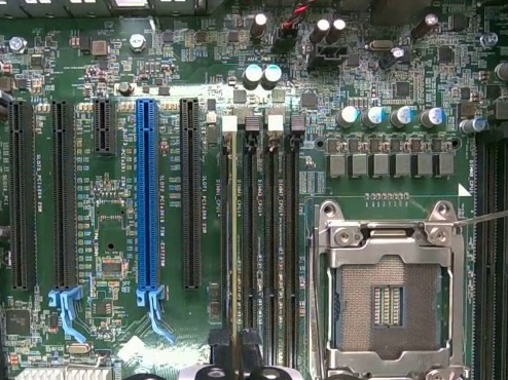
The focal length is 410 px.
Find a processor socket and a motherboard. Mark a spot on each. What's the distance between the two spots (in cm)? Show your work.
Processor socket: pixel (387, 299), depth ≈ 19.6 cm
Motherboard: pixel (194, 179), depth ≈ 19.5 cm
Gap in the image plane ≈ 11.0 cm
Depth gap = 19.6 - 19.5 = 0.1 cm
Distance = √(gap in the image plane² + depth gap²) = √(11.0² + 0.1²) = 11.0 cm
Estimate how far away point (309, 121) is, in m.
0.20
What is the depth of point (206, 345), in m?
0.20
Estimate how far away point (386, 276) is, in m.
0.20
